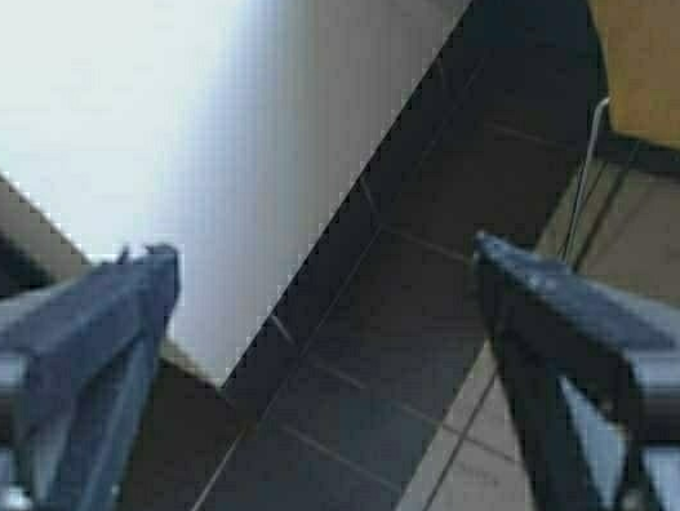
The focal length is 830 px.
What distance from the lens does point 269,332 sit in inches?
49.24

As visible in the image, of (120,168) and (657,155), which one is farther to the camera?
(657,155)

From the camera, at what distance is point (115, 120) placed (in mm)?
791

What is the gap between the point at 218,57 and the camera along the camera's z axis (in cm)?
87.9

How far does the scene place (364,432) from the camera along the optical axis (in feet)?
4.241

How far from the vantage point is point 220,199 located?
0.999 metres

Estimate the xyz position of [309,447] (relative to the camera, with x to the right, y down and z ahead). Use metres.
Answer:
(-0.048, 0.295, 1.304)

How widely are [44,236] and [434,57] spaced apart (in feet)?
2.341

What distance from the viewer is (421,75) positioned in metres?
1.311

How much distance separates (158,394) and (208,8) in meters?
0.766

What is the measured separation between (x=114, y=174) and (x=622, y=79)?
0.514 m

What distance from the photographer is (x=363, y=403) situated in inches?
51.71

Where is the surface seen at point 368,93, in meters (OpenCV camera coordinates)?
(0.041, -0.233, 1.191)

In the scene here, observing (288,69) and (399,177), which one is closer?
(288,69)

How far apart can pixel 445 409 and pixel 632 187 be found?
479mm

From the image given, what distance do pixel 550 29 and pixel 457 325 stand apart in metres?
0.543

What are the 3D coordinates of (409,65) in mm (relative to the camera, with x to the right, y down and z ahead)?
(106, -291, 1262)

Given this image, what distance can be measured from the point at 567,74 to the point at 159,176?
0.875 metres

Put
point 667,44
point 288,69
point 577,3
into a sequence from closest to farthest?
point 667,44, point 288,69, point 577,3

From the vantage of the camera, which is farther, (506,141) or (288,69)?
(506,141)

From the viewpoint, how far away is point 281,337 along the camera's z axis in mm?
1292

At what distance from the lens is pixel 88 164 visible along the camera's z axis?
788 millimetres

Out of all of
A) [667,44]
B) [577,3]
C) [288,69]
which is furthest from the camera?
[577,3]
